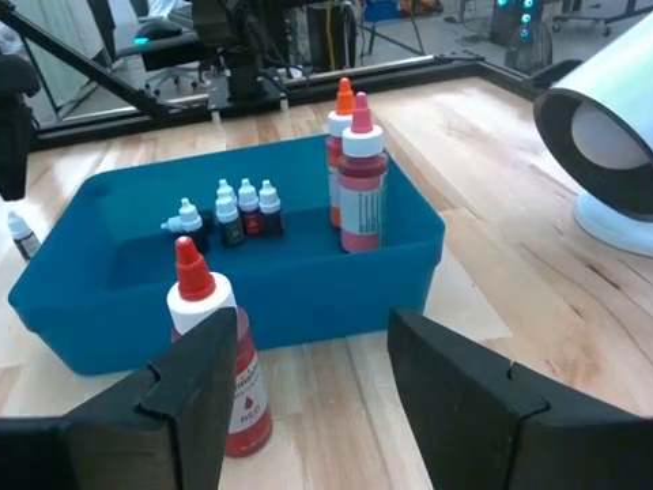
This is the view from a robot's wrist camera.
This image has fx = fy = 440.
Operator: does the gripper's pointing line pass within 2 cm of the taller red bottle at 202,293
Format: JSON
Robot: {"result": false}
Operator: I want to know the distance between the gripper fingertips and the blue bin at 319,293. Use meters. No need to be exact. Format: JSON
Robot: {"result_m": 0.14}
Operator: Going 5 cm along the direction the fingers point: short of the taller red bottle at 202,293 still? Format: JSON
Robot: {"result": true}
